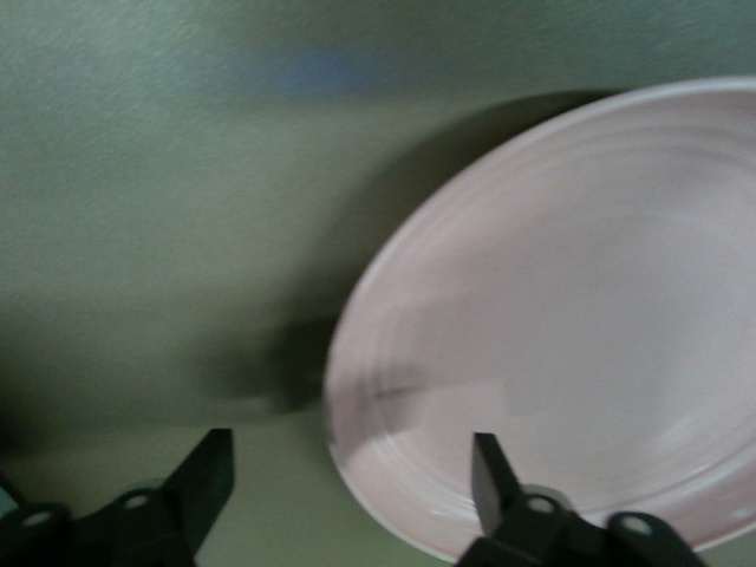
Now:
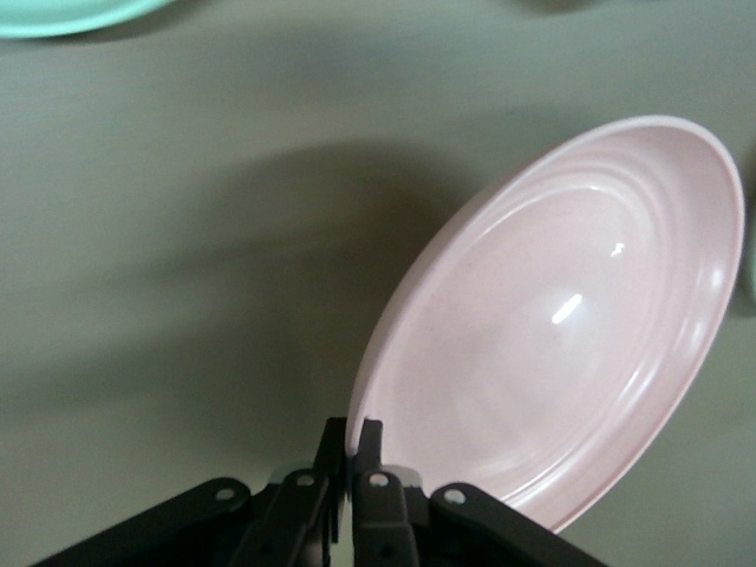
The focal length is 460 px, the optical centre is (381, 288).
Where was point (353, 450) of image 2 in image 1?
on the gripper
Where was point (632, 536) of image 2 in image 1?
out of view
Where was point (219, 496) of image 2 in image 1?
on the gripper
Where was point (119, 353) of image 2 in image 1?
[486, 253]
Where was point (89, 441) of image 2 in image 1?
[406, 372]
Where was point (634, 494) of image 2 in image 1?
out of view
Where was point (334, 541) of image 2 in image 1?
on the gripper
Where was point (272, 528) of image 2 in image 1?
on the gripper
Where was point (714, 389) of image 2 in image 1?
out of view
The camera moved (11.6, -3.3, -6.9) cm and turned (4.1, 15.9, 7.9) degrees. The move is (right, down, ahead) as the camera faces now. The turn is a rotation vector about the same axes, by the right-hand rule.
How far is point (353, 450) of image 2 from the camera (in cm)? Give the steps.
Same point in image 1: it moves with the camera, so can't triangulate
Depth by eye ~ 13.8 cm
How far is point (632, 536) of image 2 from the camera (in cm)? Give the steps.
Same point in image 1: out of view, so can't triangulate
Depth by eye ~ 48.8 cm
